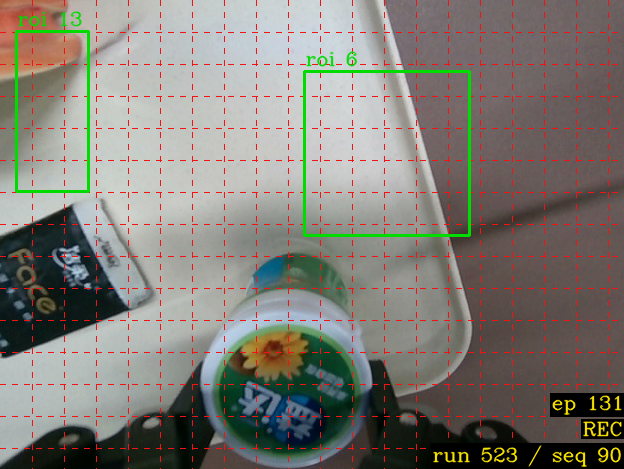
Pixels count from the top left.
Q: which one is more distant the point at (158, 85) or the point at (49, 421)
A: point at (49, 421)
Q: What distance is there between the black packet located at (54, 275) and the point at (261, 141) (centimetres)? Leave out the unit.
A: 11.1
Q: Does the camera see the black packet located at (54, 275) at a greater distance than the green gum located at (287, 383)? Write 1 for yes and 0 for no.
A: 1
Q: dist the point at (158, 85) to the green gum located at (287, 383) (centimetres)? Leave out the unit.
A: 14.4
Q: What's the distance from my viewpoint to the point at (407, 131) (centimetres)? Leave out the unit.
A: 19.0
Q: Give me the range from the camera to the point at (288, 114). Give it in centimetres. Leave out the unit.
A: 19.2
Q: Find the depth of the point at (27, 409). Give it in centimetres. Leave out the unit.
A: 24.4
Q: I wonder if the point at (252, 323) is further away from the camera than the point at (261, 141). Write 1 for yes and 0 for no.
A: 0
